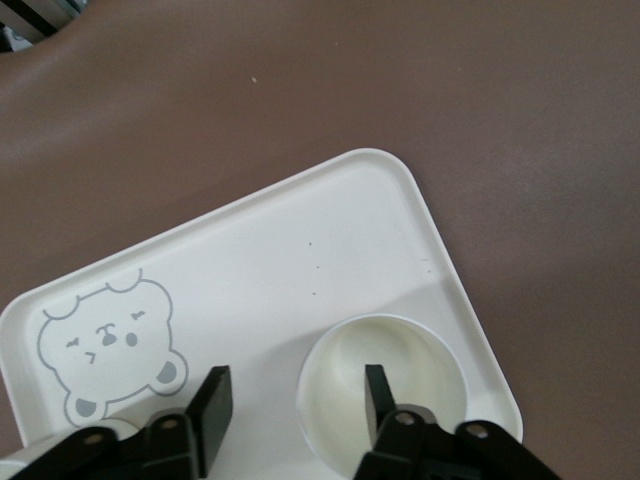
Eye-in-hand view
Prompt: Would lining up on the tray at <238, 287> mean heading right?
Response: Nope

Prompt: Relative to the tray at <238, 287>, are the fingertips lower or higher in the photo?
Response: Lower

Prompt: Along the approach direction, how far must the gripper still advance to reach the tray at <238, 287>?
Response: About 0.11 metres

